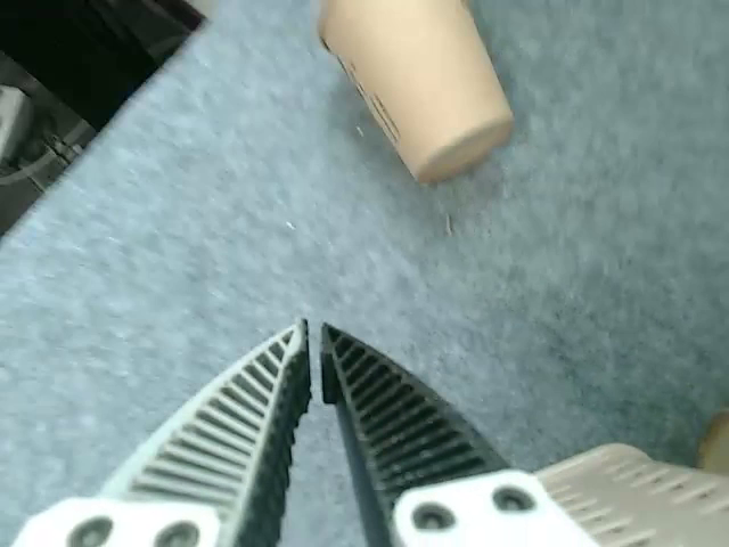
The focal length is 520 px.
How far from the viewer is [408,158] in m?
0.239

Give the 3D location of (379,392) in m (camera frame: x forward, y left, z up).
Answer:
(0.109, -0.005, -0.026)

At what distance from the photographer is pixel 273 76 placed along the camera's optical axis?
0.295 meters

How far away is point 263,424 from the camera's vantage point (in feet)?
0.322

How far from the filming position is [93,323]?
0.269m

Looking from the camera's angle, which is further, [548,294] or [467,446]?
[548,294]

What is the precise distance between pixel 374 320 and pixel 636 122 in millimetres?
163

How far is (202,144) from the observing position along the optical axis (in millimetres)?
292

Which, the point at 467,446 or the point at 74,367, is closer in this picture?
the point at 467,446

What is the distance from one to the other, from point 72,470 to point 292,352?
0.200 meters

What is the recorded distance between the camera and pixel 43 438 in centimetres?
26.0

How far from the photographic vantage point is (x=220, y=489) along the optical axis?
8.3cm

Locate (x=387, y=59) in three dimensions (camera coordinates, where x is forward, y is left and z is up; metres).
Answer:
(0.223, -0.015, 0.090)

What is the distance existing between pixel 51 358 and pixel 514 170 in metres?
0.253

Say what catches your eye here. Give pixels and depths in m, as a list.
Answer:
- lone cup [416, 79]: 0.220 m

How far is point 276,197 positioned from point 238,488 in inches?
8.24

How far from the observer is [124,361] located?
26.3cm
